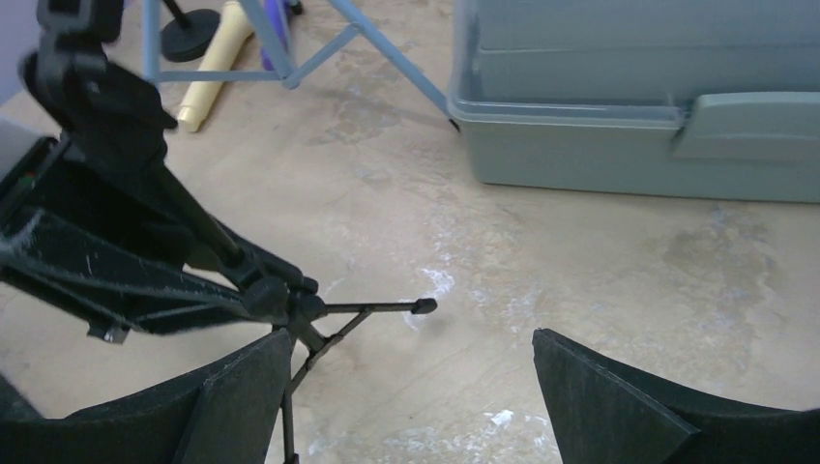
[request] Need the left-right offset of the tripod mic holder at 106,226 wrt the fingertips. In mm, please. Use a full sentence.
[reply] The sideways correction needed to align the end effector with the tripod mic holder at 106,226 is 138 mm to the left.
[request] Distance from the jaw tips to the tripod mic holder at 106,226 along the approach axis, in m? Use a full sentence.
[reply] In the gripper's forward direction, the gap from the tips to the tripod mic holder at 106,226 measures 0.060 m.
